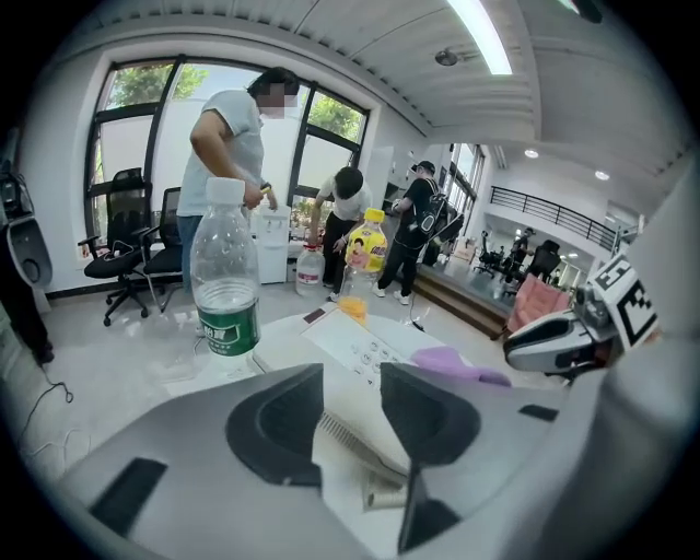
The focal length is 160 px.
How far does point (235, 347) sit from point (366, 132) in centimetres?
305.6

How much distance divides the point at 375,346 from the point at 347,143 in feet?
9.258

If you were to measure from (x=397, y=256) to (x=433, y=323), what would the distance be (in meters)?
0.870

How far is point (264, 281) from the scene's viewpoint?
169.5 cm

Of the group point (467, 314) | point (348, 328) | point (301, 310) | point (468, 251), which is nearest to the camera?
point (348, 328)

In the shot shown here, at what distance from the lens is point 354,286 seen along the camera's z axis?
28.2 centimetres

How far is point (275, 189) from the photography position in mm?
1837

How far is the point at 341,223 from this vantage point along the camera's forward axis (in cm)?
161.9

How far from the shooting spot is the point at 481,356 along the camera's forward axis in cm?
131.6

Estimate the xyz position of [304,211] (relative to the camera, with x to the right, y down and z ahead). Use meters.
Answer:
(-0.676, -1.012, 2.205)

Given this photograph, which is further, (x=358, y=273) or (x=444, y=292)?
(x=444, y=292)

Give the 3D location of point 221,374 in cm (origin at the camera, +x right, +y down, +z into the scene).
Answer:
(-18.1, 12.9, 17.5)

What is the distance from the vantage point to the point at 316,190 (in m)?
2.164

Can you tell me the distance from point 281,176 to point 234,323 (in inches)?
91.22

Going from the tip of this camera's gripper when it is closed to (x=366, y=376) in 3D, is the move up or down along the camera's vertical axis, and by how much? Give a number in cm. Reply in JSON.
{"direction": "down", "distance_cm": 6.3}

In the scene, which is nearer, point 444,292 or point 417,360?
point 417,360

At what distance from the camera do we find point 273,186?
1.810 meters

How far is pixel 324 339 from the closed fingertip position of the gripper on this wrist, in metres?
0.108

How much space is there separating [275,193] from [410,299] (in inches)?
90.02

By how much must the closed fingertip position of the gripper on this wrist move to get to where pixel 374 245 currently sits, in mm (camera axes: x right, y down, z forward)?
(28, -110, 141)

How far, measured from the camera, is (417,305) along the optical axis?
2.035 m

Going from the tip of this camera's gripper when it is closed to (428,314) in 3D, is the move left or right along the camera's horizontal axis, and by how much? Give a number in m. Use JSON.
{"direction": "right", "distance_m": 0.925}

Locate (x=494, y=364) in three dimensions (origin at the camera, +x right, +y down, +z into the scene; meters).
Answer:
(1.401, 0.812, 1.207)

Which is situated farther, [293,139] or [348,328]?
[293,139]

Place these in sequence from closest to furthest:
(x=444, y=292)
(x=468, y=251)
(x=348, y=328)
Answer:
(x=348, y=328) → (x=444, y=292) → (x=468, y=251)

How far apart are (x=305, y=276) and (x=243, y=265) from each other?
152.0 centimetres

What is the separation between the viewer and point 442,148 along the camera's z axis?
277.3 centimetres
